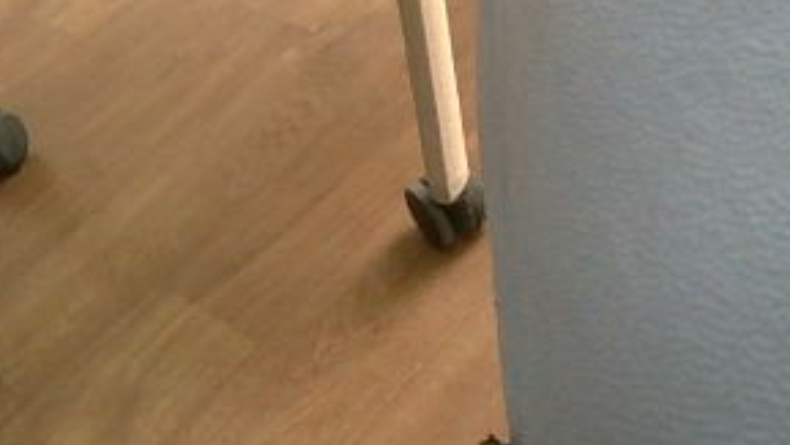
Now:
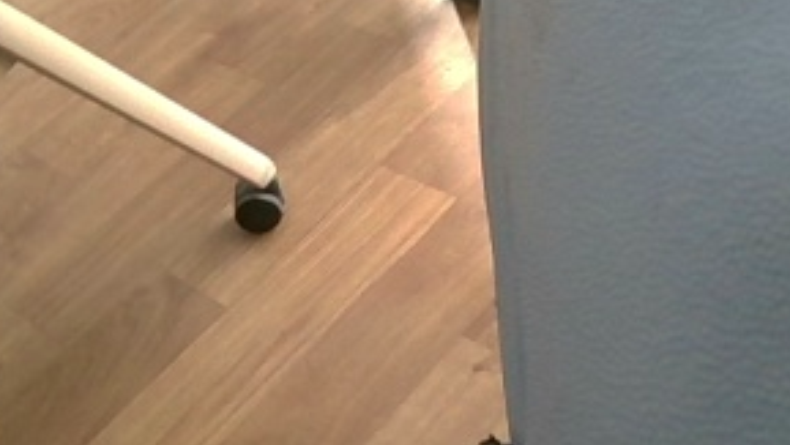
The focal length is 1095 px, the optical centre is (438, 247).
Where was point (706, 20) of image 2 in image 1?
on the gripper
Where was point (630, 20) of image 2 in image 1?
on the gripper
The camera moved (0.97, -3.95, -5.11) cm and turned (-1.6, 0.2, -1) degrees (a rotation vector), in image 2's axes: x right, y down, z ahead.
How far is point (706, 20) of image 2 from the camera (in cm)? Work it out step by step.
In image 1: it moves with the camera, so can't triangulate
Estimated depth ≈ 6.9 cm
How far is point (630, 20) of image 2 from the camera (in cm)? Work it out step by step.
In image 1: it moves with the camera, so can't triangulate
Estimated depth ≈ 7.2 cm
